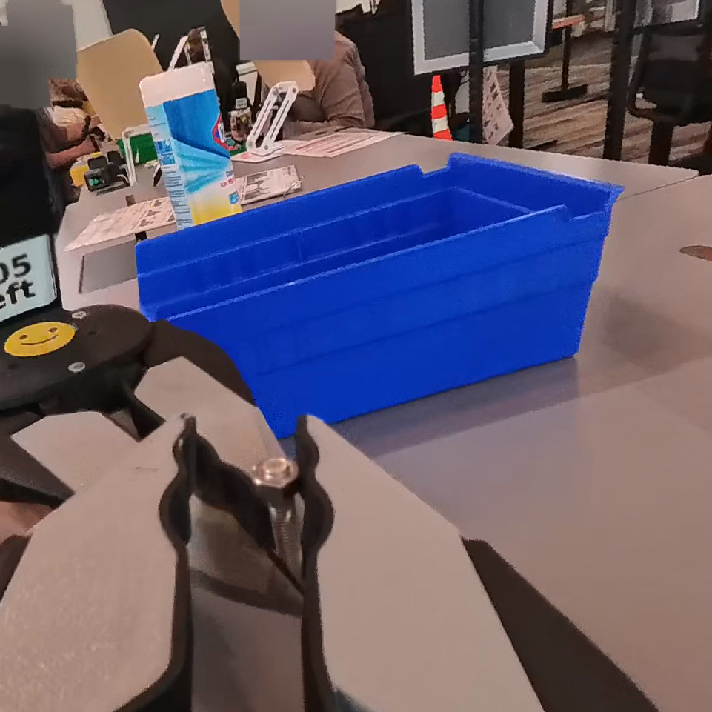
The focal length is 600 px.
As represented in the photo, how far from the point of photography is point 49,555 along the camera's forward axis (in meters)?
0.08

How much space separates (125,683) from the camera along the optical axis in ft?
0.20

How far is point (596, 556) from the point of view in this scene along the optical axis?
10.60 inches

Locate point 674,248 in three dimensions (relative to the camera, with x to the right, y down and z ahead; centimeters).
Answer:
(25.2, -7.6, 57.9)

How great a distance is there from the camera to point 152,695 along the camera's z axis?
6.0 cm

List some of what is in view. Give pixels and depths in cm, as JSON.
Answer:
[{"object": "blue bin", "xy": [369, 304], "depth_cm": 36.0}, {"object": "wipes canister", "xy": [192, 150], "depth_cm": 72.3}, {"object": "bolt", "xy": [275, 489], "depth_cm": 12.2}]

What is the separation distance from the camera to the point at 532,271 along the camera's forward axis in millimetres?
386

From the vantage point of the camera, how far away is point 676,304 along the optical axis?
483mm

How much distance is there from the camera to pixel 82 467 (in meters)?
0.15

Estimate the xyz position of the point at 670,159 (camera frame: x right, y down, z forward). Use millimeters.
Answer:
(1446, -866, 3482)

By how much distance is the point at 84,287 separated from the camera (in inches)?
32.25
